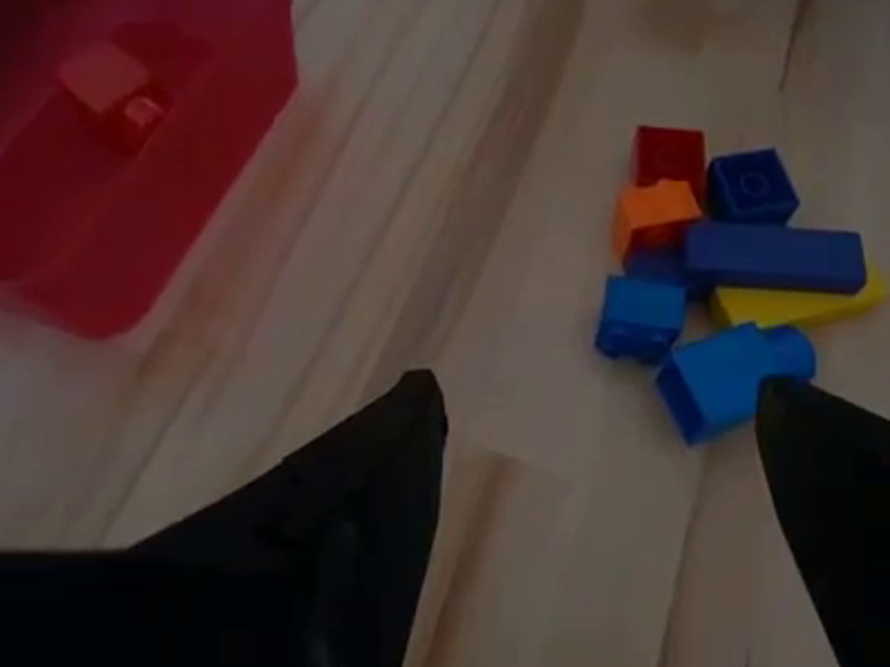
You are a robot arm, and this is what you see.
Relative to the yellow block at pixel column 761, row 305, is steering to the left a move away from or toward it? Away from.
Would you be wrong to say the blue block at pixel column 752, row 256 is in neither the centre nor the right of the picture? Yes.
